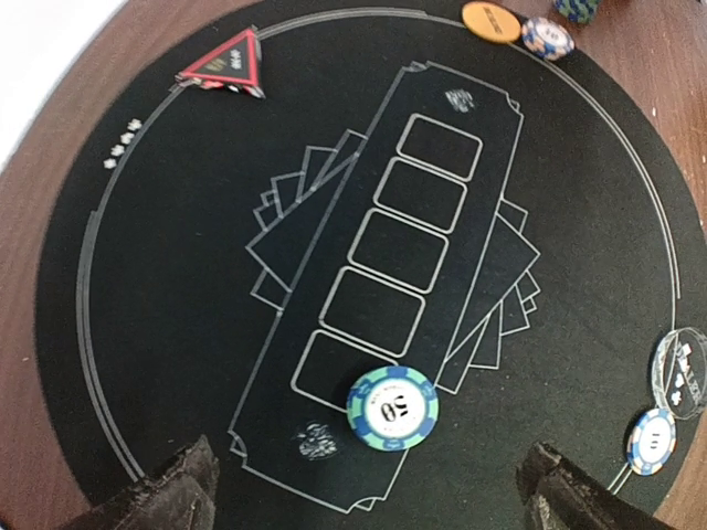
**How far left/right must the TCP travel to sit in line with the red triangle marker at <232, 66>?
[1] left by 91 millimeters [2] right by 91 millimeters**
[1] left by 91 millimeters

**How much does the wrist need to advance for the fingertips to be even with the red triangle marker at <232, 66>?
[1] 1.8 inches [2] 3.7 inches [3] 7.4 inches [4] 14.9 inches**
[3] 7.4 inches

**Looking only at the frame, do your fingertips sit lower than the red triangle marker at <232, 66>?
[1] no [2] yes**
[2] yes

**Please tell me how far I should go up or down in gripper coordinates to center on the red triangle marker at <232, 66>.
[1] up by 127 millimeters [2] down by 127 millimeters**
[1] up by 127 millimeters

